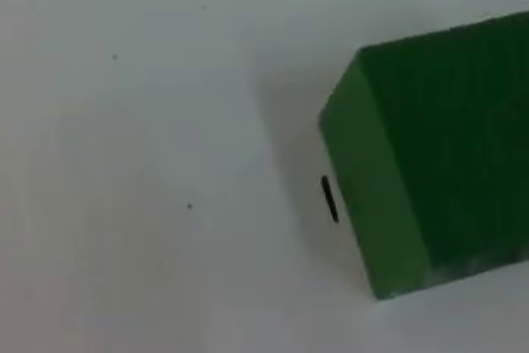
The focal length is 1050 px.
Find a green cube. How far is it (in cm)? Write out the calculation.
Location: (474, 159)
Edges: (436, 33), (508, 262)
Span in pixels = √((508 − 436)² + (262 − 33)²) = 240 px
True span ≈ 5.3 cm
Distance = focal length × true span ÷ span in pixels = 1050 × 5.3 ÷ 240 = 23.2 cm
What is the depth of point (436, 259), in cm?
21.8
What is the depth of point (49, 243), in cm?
26.0
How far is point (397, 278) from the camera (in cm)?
24.3
